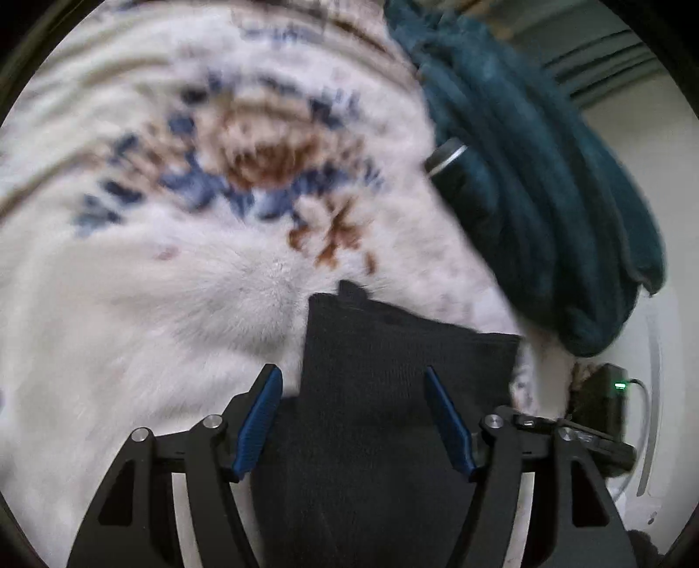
Would the bunched dark teal blanket at [545, 196] be more than 0.1 meters from the camera in this shot?

Yes.

Tell me how far into the scene the point at [514, 215] sits, measured from the camera. Give it in meters. Digits only.

0.247

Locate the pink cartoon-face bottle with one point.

Not visible.

